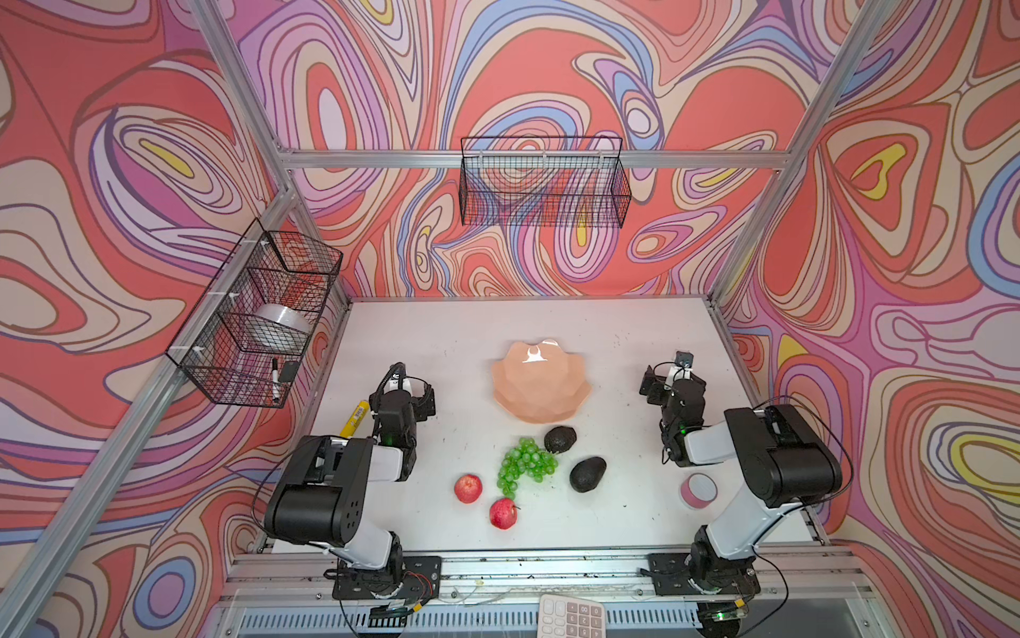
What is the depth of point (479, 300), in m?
1.27
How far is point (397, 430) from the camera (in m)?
0.73
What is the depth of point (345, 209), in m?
1.03
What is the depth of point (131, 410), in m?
0.56
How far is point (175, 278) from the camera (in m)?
0.65
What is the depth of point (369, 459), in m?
0.51
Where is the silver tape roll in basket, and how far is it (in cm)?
(289, 322), 74.9 cm
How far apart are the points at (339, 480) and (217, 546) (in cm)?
48.1
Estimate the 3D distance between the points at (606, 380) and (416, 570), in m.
0.63
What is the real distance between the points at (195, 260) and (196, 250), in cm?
1.9
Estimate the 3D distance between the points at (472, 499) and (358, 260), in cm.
76.1
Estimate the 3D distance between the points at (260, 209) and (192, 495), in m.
0.59
